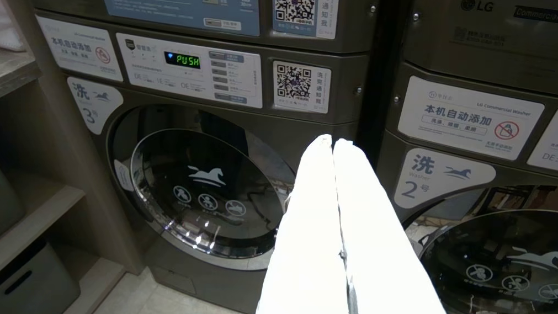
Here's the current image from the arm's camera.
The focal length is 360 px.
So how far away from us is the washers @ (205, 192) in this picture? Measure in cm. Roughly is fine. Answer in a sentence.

In this image, the depth of the washers @ (205, 192) is roughly 92 centimeters.

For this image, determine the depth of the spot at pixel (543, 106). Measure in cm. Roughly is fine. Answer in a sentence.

Along the camera's viewing axis, the spot at pixel (543, 106) is 49 centimeters out.

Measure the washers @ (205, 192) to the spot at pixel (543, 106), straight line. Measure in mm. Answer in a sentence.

Between the washers @ (205, 192) and the spot at pixel (543, 106), the distance is 718 millimeters.

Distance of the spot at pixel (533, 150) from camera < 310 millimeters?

No.

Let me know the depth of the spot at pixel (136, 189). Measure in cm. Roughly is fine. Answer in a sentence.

The depth of the spot at pixel (136, 189) is 99 centimeters.

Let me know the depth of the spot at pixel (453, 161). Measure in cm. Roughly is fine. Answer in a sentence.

The distance from the camera to the spot at pixel (453, 161) is 60 centimeters.

